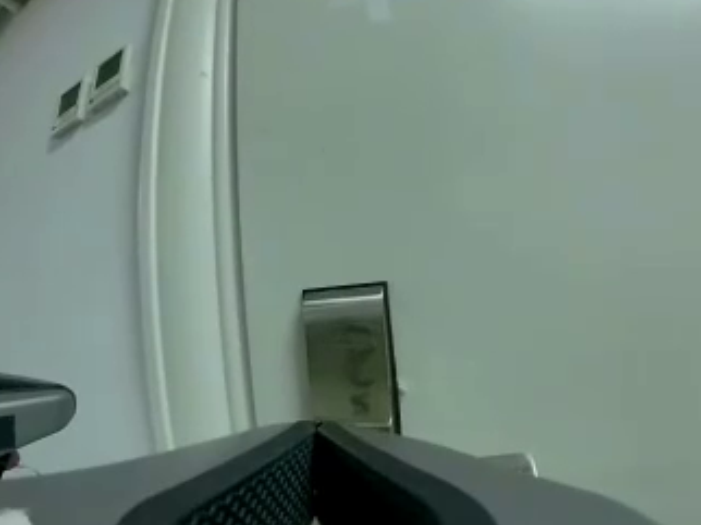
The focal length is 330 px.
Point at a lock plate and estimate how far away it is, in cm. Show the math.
Position in the image: (349, 356)
Edge pixels: (305, 360), (392, 356)
Apparent size = sqrt((392 - 305)**2 + (360 - 356)**2) = 87 px
Real size ~ 6.7 cm
Depth = focal length * real size / apparent size = 330 * 6.7 / 87 = 25.4 cm
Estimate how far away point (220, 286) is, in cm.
29.3
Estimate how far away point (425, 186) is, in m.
0.233
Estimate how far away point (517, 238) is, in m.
0.209
